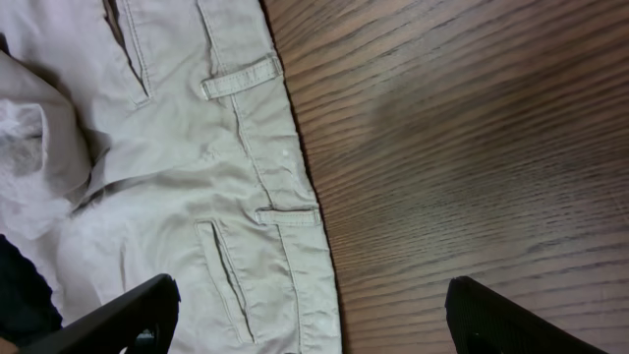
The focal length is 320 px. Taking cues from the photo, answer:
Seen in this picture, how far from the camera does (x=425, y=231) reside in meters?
0.209

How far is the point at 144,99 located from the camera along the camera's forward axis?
23.9 centimetres

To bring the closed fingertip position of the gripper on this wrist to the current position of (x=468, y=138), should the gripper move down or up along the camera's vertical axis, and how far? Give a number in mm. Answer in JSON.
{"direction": "up", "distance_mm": 56}

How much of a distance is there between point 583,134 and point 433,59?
81 millimetres

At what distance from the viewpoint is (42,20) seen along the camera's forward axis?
0.260 m

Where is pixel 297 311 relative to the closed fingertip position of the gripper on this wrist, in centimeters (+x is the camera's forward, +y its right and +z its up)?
(18.4, -1.2, -8.4)

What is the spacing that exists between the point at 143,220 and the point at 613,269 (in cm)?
36.7

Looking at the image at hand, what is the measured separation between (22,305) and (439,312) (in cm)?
65.1

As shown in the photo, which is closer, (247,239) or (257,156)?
(257,156)

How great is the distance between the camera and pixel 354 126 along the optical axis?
7.90 inches

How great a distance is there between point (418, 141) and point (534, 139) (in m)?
0.058

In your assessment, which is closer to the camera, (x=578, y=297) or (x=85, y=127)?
(x=578, y=297)

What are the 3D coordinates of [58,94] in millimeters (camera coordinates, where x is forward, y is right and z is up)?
(277, -223, 71)

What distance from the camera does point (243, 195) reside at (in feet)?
0.854

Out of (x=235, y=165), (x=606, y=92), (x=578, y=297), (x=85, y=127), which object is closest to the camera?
(x=606, y=92)

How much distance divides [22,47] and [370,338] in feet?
1.291

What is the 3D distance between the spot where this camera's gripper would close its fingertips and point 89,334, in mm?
55

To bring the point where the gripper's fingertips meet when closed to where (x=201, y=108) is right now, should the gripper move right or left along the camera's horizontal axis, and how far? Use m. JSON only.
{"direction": "left", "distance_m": 0.079}

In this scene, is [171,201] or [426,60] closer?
[426,60]

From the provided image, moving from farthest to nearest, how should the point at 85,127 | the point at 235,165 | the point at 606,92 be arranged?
the point at 85,127
the point at 235,165
the point at 606,92

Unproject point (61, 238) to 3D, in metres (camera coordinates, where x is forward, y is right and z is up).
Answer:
(0.427, -0.339, -0.085)

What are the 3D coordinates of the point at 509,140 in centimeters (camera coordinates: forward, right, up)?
(16.8, 10.5, 1.9)

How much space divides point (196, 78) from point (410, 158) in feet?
0.508

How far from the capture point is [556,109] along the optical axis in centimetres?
15.5

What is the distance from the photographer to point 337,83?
196mm

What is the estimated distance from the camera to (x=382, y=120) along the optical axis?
192 mm

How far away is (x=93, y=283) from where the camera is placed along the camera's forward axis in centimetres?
43.6
